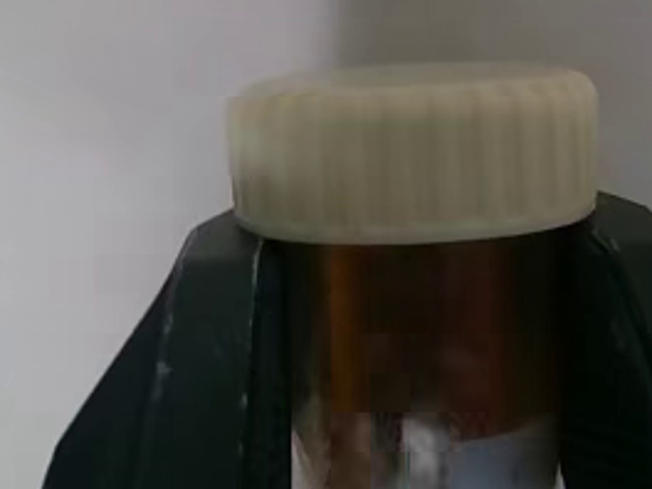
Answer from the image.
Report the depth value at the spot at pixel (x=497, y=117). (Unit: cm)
It's 7.6 cm away.
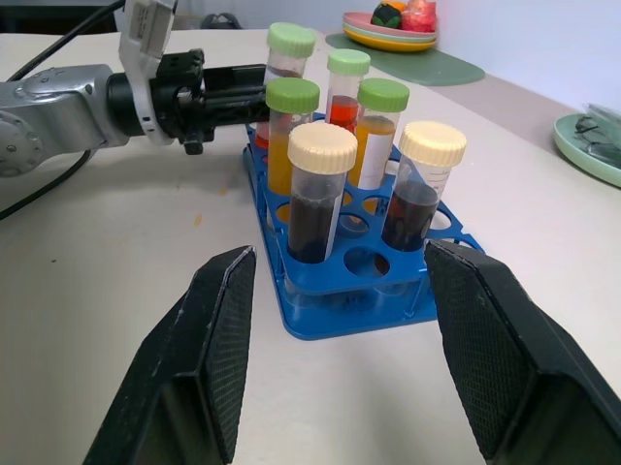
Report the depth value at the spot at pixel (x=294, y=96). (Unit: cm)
It's 23.2 cm away.
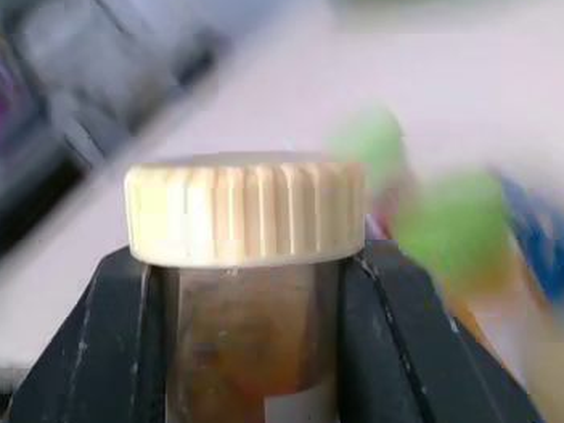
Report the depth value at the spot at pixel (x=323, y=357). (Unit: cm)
It's 8.3 cm away.
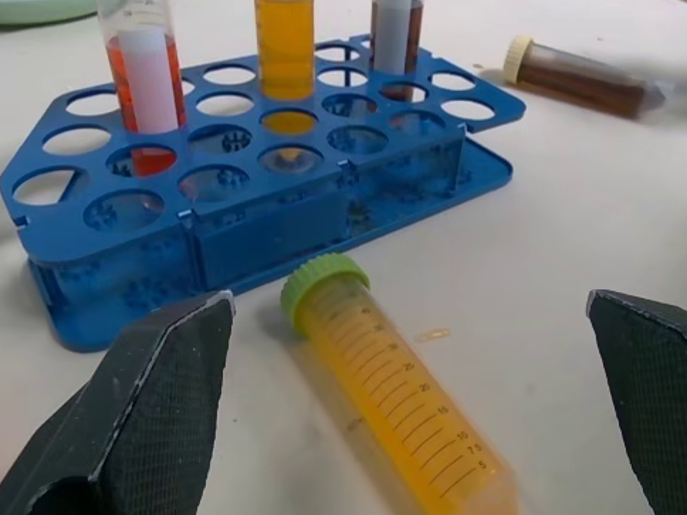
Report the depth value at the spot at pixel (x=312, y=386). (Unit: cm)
It's 19.5 cm away.
